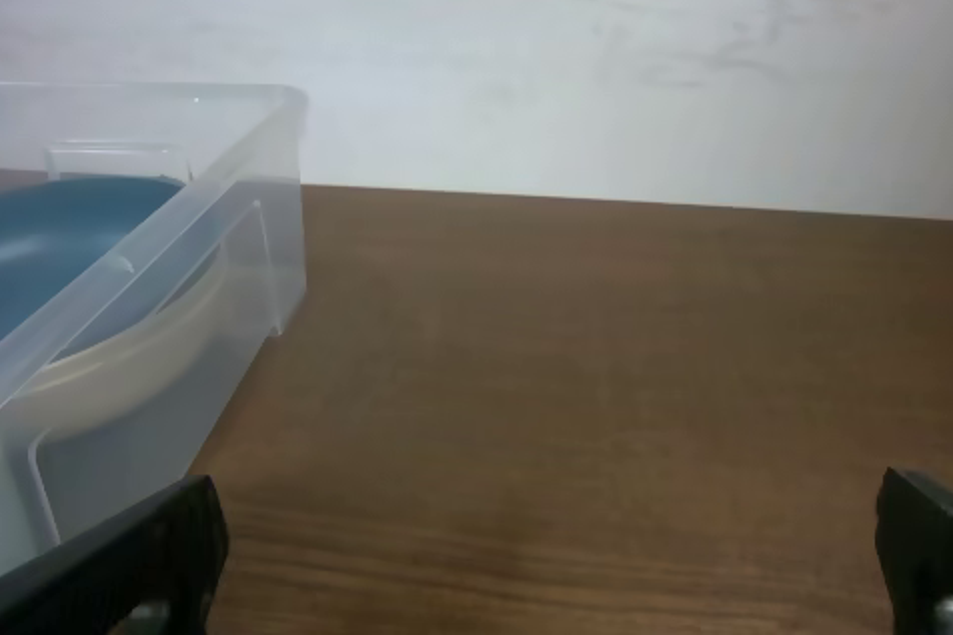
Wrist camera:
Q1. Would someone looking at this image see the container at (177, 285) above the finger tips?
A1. yes

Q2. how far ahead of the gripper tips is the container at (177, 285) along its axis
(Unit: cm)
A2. around 18.1cm

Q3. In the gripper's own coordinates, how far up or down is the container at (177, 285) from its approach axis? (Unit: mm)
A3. down: 51mm

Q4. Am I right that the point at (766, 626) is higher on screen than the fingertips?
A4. no

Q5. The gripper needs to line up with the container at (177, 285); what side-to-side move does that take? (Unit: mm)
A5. left: 157mm

